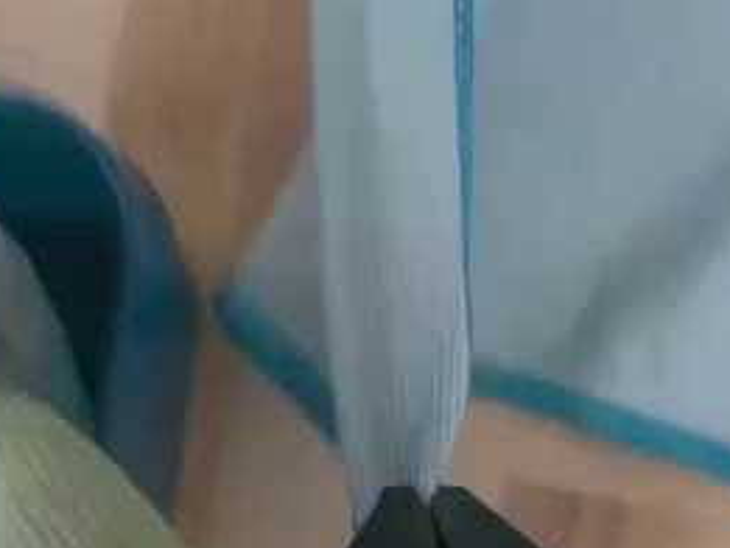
The camera is separated from point (236, 124) by 18 cm.
Comparing point (12, 261) and point (253, 448), the smaller distance from the camera belongs to point (12, 261).
The distance between the camera and point (29, 501) comes out to 9 cm.
In this image, the depth of point (541, 325) is roughly 17 cm.
As for point (76, 454) and point (658, 4), the farther away is point (658, 4).
